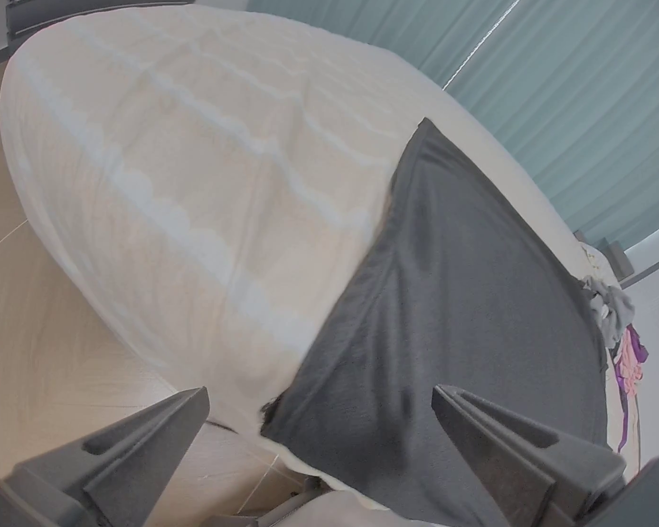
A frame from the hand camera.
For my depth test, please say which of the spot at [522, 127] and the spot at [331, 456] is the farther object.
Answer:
spot at [522, 127]
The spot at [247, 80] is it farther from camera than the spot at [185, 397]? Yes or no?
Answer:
yes
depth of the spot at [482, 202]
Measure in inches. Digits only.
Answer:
11.5
